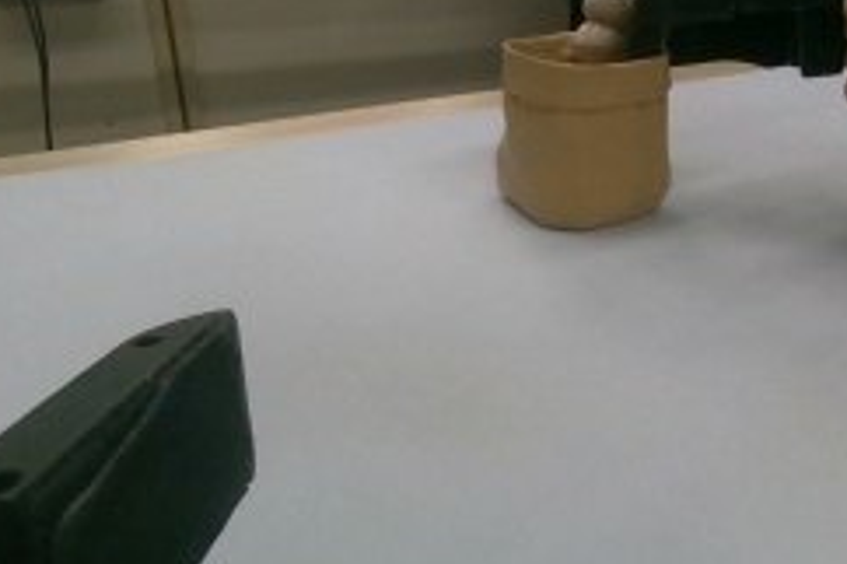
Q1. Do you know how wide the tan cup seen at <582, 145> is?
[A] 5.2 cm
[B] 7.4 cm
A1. B

